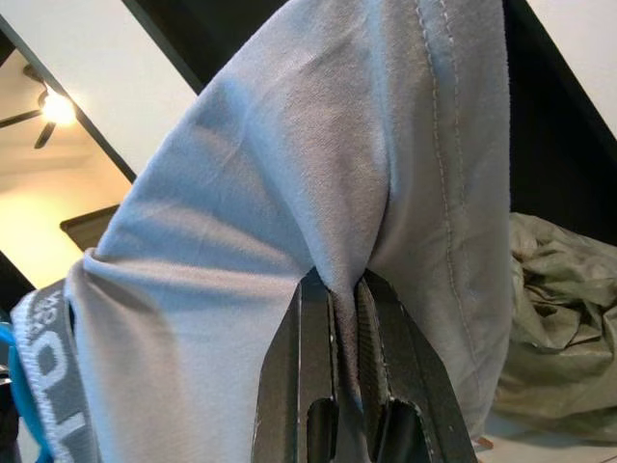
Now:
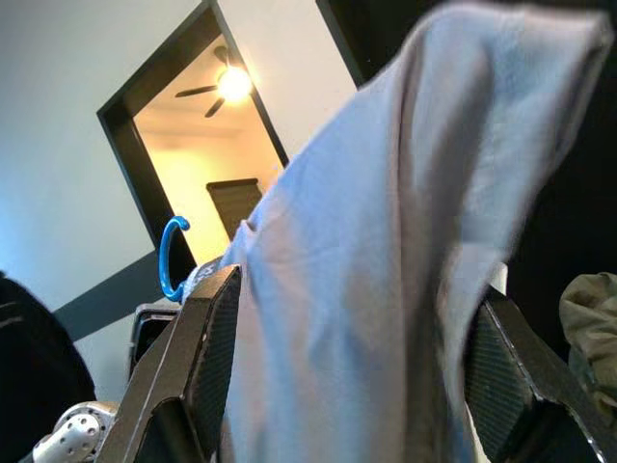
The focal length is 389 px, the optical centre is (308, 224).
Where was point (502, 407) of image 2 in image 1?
on the gripper
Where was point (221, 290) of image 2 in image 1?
on the gripper
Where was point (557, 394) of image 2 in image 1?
on the gripper
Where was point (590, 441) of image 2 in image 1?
on the gripper
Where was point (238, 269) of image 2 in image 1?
on the gripper
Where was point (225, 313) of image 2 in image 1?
on the gripper
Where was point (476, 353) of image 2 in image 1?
on the gripper
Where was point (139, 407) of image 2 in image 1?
on the gripper
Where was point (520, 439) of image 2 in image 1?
on the gripper
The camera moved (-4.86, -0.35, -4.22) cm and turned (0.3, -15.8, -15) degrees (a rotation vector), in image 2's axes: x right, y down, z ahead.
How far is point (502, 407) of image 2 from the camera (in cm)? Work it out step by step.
Same point in image 1: it moves with the camera, so can't triangulate
Estimated depth ≈ 7.2 cm
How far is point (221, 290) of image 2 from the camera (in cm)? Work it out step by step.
Same point in image 1: it moves with the camera, so can't triangulate
Estimated depth ≈ 8.8 cm
